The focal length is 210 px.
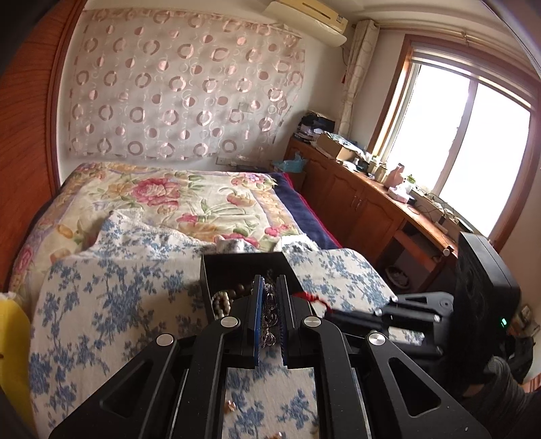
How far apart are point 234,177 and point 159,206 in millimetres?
578

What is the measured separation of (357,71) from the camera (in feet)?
4.987

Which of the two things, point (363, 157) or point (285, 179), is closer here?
point (285, 179)

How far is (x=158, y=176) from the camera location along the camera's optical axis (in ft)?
3.512

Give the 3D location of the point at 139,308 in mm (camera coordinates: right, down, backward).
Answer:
(-180, 108, -230)

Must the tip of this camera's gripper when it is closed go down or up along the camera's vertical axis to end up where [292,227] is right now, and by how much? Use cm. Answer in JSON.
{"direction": "up", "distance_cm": 4.7}

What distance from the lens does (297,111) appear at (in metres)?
1.982

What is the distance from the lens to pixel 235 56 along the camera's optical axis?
1.370 m

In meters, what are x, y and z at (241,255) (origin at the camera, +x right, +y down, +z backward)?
(-0.043, 0.038, -0.301)

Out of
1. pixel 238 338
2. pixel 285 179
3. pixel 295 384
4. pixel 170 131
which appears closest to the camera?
pixel 238 338

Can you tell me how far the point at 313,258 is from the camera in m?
0.434

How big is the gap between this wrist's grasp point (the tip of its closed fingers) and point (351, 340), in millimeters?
67

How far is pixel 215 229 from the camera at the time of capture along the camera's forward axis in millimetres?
857

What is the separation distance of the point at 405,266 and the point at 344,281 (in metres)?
1.490

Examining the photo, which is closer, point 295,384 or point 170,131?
point 295,384

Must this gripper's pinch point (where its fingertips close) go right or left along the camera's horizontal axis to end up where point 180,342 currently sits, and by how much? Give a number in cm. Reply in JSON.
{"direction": "left", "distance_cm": 3.7}

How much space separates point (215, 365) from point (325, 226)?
181.1cm

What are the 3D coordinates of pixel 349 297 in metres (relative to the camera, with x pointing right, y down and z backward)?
(0.153, 0.131, -0.368)

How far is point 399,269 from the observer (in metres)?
1.515

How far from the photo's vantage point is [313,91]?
1889 millimetres

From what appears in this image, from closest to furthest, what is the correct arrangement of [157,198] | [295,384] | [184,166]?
[295,384], [157,198], [184,166]

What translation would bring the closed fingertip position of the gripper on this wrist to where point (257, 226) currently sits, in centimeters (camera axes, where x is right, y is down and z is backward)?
(-6.1, -5.3, -84.4)

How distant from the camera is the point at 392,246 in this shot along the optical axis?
1.331 metres

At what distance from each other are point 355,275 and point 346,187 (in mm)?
1308

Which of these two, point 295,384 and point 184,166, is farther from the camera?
point 184,166

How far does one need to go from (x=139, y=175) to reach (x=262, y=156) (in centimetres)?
139.1

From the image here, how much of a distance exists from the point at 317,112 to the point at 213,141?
120.7 centimetres
